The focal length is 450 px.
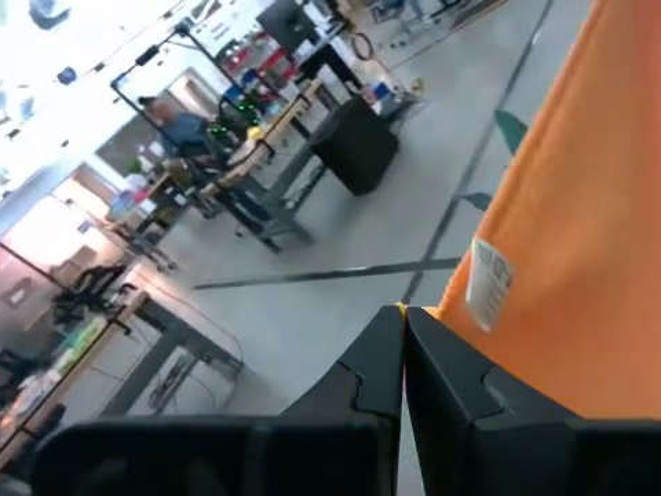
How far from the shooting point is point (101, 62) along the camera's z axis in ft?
13.69

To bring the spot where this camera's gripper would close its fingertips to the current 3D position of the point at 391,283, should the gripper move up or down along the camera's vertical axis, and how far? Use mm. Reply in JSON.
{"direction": "down", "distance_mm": 197}

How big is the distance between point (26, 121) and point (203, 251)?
6.223 ft

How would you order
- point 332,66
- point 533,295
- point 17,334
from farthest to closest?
point 332,66 → point 17,334 → point 533,295

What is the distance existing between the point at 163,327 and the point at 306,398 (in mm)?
3323

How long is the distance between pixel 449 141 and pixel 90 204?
3.29m

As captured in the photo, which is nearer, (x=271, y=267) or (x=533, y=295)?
(x=533, y=295)

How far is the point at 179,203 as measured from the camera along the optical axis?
4.75 metres

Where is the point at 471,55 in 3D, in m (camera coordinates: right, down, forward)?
(1.416, -1.926, 4.366)

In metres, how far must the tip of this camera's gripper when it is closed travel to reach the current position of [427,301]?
2.36

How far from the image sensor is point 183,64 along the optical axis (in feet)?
14.18

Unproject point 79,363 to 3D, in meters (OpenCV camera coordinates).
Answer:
(-1.463, 0.674, 2.719)

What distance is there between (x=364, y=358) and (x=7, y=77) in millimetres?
4876

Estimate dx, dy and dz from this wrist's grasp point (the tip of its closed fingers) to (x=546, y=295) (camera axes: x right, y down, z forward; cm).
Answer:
(4.1, -0.7, 1.2)

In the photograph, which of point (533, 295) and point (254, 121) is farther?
point (254, 121)

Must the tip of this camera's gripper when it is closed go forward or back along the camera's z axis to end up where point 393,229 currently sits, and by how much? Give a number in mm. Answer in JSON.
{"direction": "forward", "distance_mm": 3093}

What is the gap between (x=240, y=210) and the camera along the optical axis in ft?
13.58

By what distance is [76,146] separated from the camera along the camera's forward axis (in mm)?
4216

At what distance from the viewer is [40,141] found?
13.436 feet

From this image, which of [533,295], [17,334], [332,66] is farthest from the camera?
[332,66]

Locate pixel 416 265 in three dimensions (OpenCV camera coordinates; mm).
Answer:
(526, 105, 2681)

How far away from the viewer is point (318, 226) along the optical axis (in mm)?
4120

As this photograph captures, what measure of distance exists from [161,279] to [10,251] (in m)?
1.28

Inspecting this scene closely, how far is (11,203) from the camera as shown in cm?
397.3

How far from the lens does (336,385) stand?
0.07m

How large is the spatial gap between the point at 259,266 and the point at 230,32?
2.28 metres
